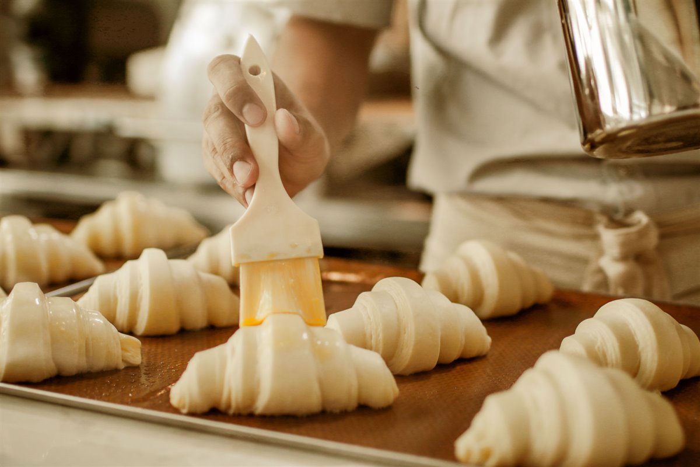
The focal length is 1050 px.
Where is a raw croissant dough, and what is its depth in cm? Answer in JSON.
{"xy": [283, 373], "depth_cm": 66.4}
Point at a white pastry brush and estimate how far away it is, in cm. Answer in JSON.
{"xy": [274, 225], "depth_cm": 73.9}
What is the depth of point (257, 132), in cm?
74.8
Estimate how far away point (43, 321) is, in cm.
71.7
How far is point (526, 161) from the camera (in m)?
0.990
